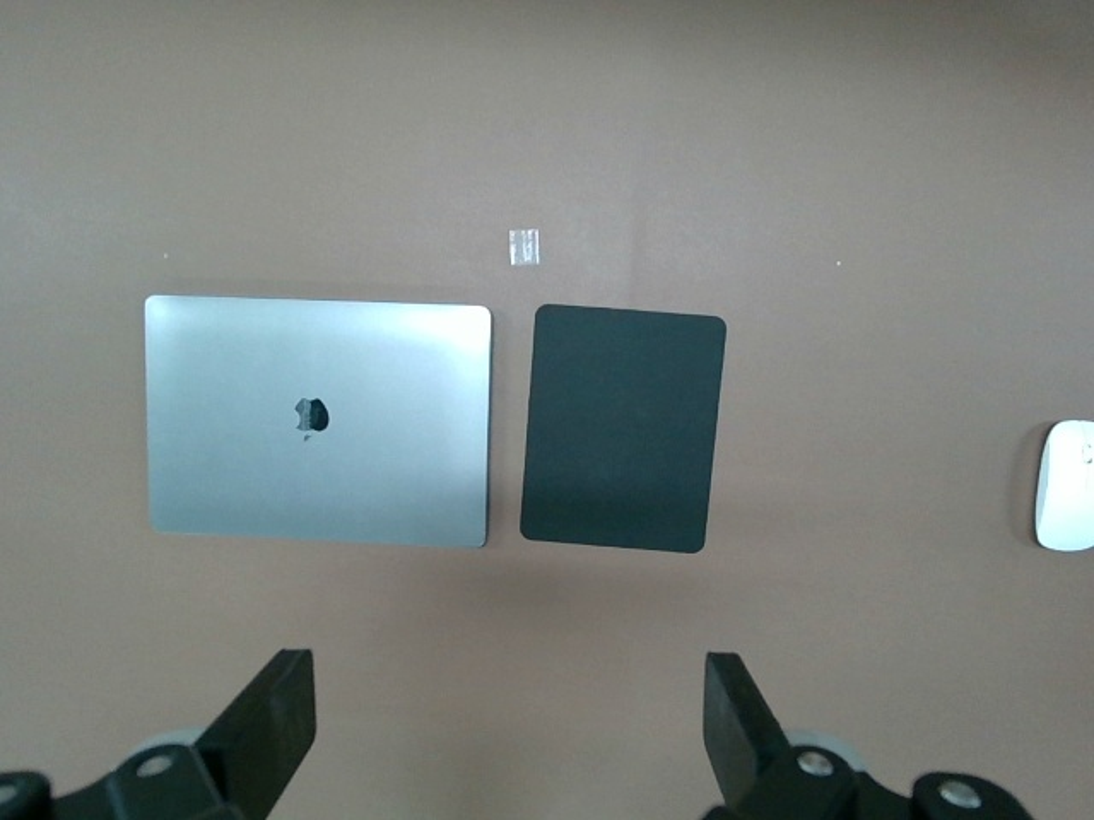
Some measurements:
For a vector drawn from the mouse at [1065, 482] to the laptop at [310, 419] in image coordinates, does its horizontal component point right or left?
Left

Hauling the small pale scrap at [522, 240] over to the laptop at [310, 419], which side of the small pale scrap at [522, 240] is the leading side, left or right?
Left

Which of the small pale scrap at [522, 240] or the mouse at [1065, 482] could be slid right, as the camera sees it, without getting any closer to the other?
The mouse

